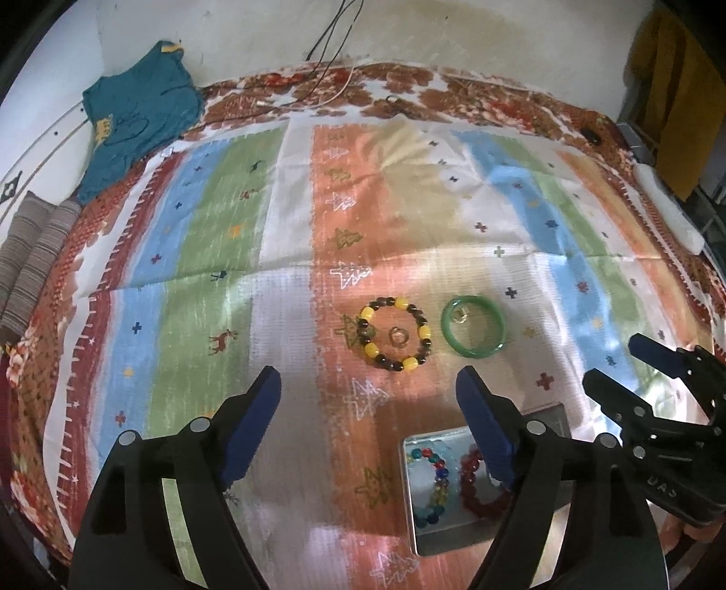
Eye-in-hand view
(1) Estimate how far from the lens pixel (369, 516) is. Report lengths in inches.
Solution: 7 inches.
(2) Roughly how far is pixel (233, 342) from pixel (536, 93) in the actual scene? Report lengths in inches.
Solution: 47 inches.
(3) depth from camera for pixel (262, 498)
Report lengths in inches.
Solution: 7 inches.
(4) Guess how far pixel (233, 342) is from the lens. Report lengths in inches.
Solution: 10 inches.
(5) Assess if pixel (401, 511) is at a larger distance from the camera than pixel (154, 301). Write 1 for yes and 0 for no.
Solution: 0
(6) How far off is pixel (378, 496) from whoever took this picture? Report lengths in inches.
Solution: 8 inches.
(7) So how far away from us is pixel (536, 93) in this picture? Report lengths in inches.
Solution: 27 inches.
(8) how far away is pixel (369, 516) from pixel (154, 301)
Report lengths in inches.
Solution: 13 inches.
